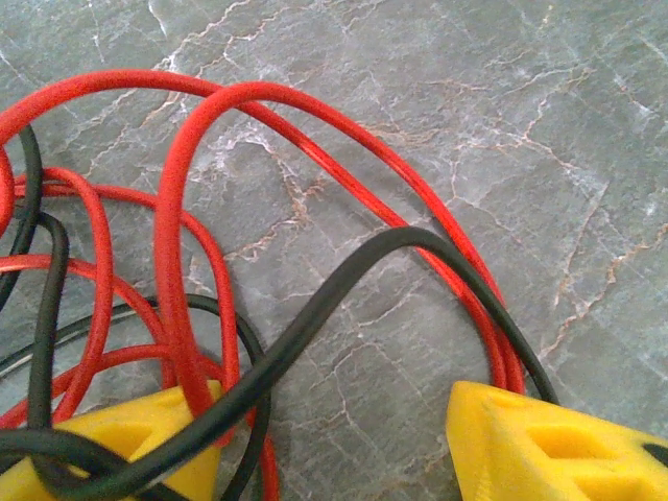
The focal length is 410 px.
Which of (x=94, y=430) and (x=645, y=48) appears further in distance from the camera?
(x=645, y=48)

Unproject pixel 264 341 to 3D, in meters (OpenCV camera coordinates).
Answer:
(-0.018, 0.023, 0.097)

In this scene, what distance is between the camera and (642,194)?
104 mm

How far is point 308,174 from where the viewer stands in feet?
0.345

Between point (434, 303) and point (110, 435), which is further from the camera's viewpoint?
point (434, 303)

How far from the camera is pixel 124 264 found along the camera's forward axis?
0.101 m

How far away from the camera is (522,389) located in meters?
0.093

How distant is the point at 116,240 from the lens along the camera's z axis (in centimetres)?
10.2

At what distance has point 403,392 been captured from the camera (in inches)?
3.73

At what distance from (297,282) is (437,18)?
0.275 feet

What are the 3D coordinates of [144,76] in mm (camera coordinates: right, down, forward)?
(-36, -32, 76)

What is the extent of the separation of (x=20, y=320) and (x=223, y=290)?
0.051 m

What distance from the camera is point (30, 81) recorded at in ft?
0.362

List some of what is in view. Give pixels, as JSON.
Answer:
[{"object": "black cable", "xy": [344, 277]}]

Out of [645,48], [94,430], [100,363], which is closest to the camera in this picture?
[94,430]

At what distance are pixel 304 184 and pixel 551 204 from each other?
63 millimetres

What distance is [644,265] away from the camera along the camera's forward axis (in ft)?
0.330

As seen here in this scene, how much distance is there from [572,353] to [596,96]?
6.9 centimetres
